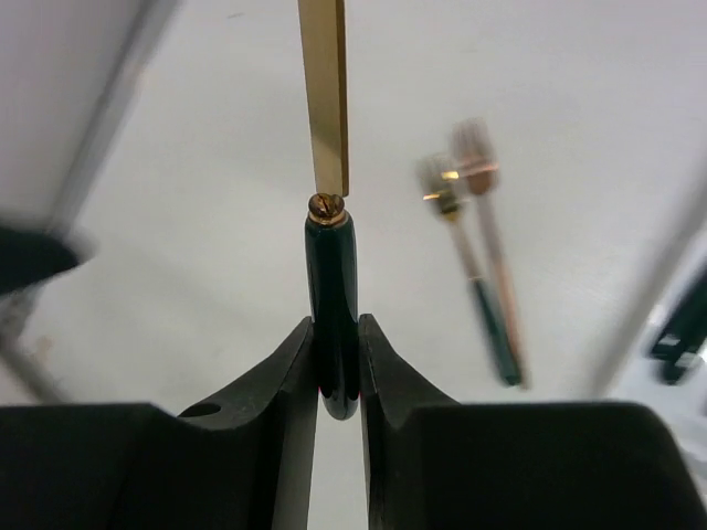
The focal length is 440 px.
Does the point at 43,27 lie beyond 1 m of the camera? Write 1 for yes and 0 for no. 0
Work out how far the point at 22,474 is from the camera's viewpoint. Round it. Around 0.03 m.
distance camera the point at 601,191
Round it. Roughly 0.32 m.
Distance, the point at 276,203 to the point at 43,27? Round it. It comes to 0.40 m.
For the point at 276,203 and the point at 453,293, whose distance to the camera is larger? The farther one is the point at 276,203.
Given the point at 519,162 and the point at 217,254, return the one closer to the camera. Closer: the point at 519,162
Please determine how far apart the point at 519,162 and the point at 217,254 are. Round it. Straight line: 0.30 m.
